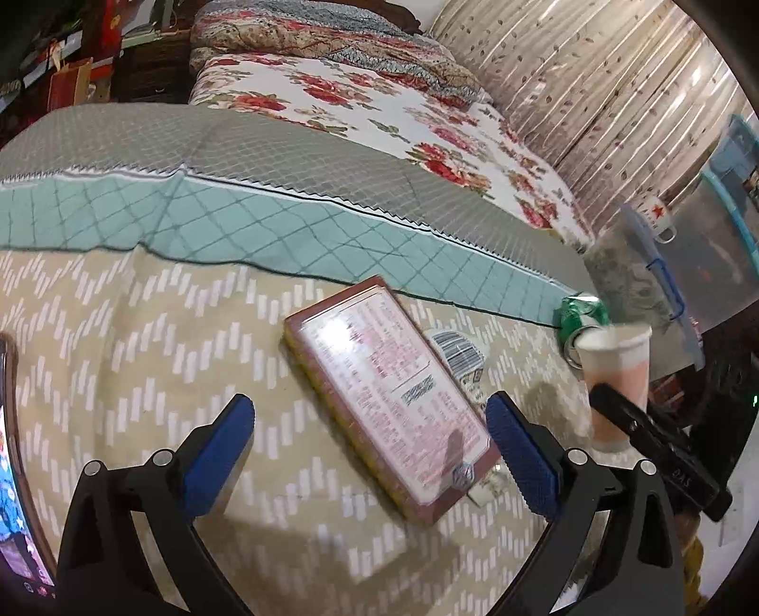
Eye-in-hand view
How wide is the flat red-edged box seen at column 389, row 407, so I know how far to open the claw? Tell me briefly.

Just about 6.0 centimetres.

